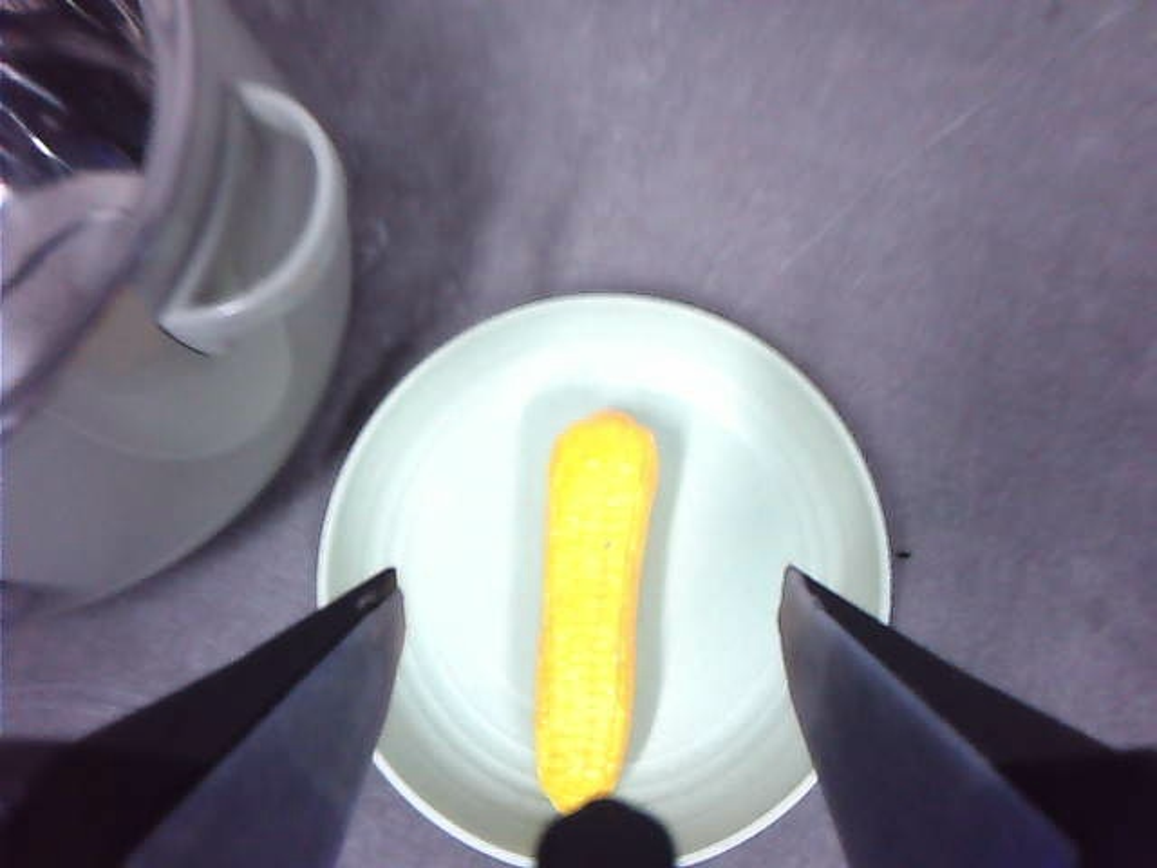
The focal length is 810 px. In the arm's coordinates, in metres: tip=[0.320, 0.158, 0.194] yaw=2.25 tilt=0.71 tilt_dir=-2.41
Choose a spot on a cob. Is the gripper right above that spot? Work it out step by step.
Cob: at (593, 608)
Where the gripper would land: (606, 652)
Gap right in the picture ~ -0.004 m
Gap up in the picture ~ 0.014 m
Picture right, in the arm's axes = (cos(yaw), sin(yaw)) = (cos(2.25), sin(2.25)) = (-0.628, 0.778)
Picture up, in the arm's axes = (-sin(yaw), cos(yaw)) = (-0.778, -0.628)
Move = gap right * picture right + gap up * picture up = -0.004 * (-0.628, 0.778) + 0.014 * (-0.778, -0.628) = (-0.008, -0.012) m
New position = tip + move = (0.320, 0.158) + (-0.008, -0.012) = (0.312, 0.146) m
Distance to move = sqrt((-0.008)**2 + (-0.012)**2) = 0.014 m
Lined up (within 0.02 m)? 0.014 < 0.02, so yes
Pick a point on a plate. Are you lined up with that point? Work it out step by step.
Plate: at (434, 490)
Where the gripper would land: (606, 652)
Gap right in the picture ~ -0.068 m
Gap up in the picture ~ 0.062 m
Picture right, in the arm's axes = (cos(yaw), sin(yaw)) = (cos(2.25), sin(2.25)) = (-0.628, 0.778)
Picture up, in the arm's axes = (-sin(yaw), cos(yaw)) = (-0.778, -0.628)
Move = gap right * picture right + gap up * picture up = -0.068 * (-0.628, 0.778) + 0.062 * (-0.778, -0.628) = (-0.006, -0.092) m
New position = tip + move = (0.320, 0.158) + (-0.006, -0.092) = (0.314, 0.066) m
Distance to move = sqrt((-0.006)**2 + (-0.092)**2) = 0.092 m
Lined up (within 0.02 m)? 0.092 >= 0.02, so no
